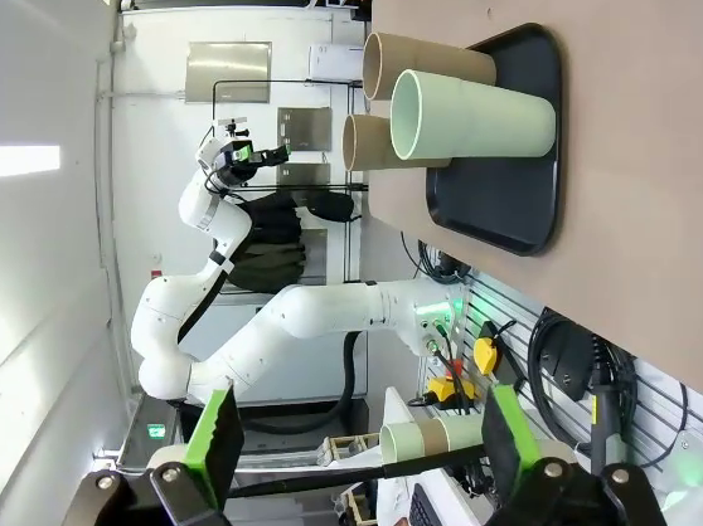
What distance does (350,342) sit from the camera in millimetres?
1037

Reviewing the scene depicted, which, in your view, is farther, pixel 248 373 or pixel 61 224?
pixel 61 224

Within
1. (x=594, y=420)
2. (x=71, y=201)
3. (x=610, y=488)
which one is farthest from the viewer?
(x=71, y=201)

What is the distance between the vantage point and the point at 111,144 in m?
3.930

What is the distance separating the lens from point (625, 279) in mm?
352

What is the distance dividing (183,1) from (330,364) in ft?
12.936

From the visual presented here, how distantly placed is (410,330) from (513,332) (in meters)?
0.274

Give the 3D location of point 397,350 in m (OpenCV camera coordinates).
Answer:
(0.375, 0.713, 3.671)

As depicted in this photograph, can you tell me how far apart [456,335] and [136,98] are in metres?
4.097

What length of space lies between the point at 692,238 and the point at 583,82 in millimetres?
192

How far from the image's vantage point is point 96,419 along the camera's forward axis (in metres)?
3.435

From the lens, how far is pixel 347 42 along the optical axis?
4175 mm

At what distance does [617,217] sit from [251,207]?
3.830 m

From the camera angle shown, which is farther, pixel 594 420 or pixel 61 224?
pixel 61 224

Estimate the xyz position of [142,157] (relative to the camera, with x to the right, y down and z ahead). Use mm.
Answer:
(-2005, -1021, 4022)

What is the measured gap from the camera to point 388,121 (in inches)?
25.26

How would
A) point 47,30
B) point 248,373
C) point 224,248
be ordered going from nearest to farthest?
point 248,373
point 224,248
point 47,30

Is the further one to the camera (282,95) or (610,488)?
(282,95)

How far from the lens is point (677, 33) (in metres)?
0.259

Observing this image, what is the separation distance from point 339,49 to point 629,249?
4064 mm

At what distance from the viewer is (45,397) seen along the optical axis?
2.504 m

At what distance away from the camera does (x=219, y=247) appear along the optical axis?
3.460 ft

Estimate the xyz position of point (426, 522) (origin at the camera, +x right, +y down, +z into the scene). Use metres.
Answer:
(0.184, 0.635, 0.984)
